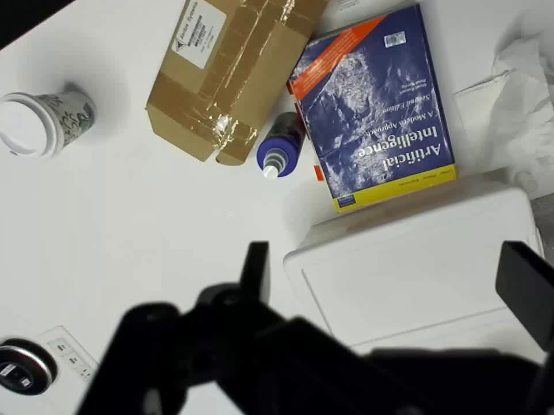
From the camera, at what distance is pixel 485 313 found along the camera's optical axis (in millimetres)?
576

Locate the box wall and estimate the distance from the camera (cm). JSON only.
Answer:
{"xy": [386, 218], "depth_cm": 56.7}

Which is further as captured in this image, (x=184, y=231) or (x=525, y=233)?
(x=184, y=231)

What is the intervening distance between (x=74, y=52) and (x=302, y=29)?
348 mm

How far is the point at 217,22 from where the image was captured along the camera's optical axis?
54.8 cm

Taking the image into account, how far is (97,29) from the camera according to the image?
62.5cm

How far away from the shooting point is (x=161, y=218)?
745 mm

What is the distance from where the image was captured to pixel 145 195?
28.71 inches

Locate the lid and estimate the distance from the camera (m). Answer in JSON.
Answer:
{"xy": [408, 271], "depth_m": 0.567}

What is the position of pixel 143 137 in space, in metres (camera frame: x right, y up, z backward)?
(-0.210, 0.111, -0.684)

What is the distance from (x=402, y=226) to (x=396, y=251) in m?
0.038

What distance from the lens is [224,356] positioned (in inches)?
4.65

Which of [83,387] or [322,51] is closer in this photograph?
[322,51]

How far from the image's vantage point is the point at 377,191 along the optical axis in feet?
1.998

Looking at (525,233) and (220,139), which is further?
(220,139)

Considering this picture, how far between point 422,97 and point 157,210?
1.523ft

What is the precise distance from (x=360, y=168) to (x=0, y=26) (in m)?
1.527

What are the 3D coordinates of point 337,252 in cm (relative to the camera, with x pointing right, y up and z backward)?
(8.2, -6.1, -57.0)

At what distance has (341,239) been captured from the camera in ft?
1.852
